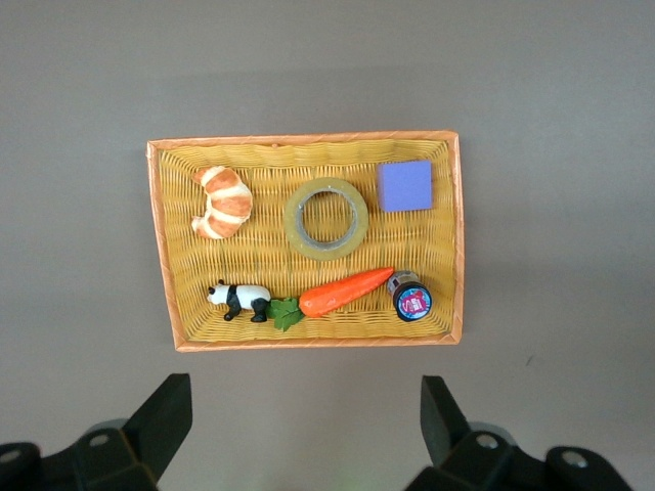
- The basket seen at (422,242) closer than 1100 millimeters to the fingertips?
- yes
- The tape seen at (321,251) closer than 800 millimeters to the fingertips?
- yes
